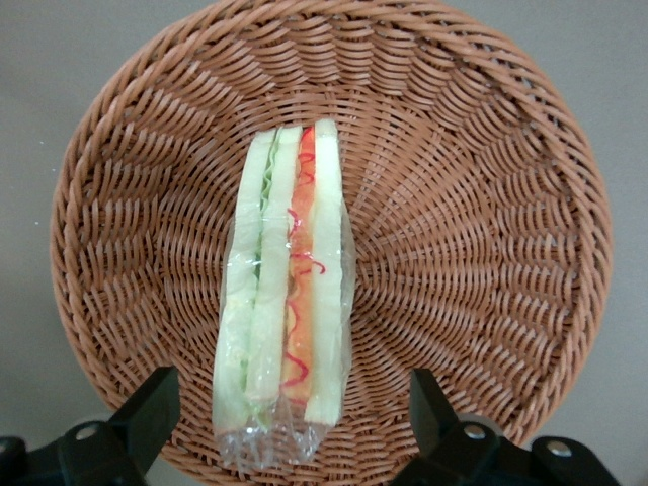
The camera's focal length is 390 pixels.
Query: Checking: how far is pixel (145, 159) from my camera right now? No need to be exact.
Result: 22 cm
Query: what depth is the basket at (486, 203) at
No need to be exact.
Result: 24 cm
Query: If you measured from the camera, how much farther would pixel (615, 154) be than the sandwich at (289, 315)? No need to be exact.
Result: 9 cm
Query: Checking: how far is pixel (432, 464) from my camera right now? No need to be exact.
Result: 9 cm
